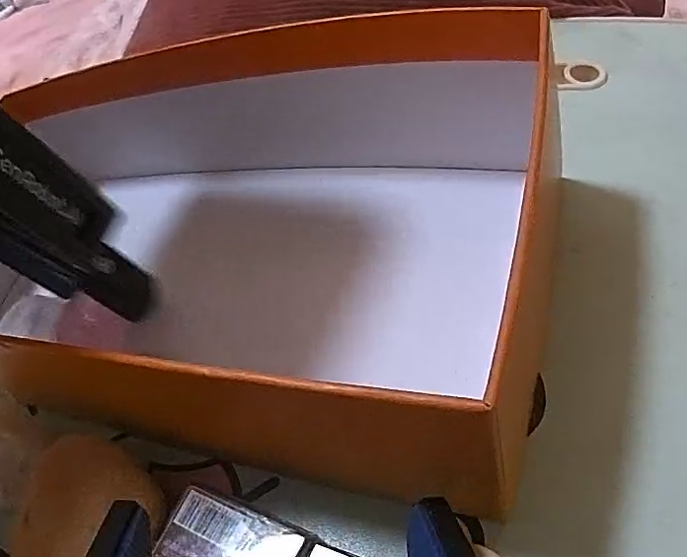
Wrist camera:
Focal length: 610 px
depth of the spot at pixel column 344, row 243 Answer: Looks like 21.3 cm.
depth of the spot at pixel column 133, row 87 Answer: Looks like 23.0 cm.
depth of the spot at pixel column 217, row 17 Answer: Looks like 33.1 cm.
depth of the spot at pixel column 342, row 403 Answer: Looks like 11.3 cm.
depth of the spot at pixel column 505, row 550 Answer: Looks like 13.8 cm.
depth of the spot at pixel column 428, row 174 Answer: Looks like 22.2 cm.
